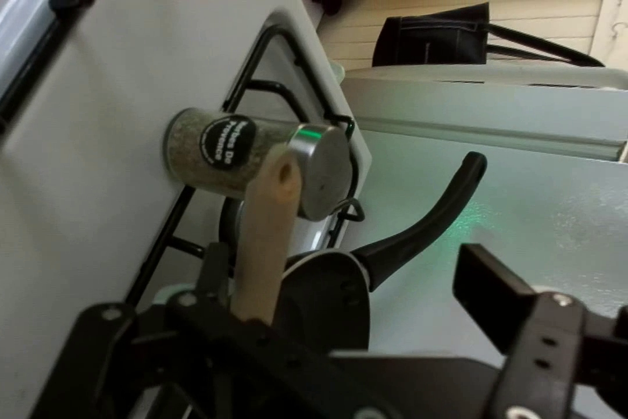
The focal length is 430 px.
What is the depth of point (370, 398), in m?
0.073
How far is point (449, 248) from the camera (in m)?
0.493
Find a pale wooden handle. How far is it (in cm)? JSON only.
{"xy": [272, 191], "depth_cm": 15.3}
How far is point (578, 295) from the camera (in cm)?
42.4
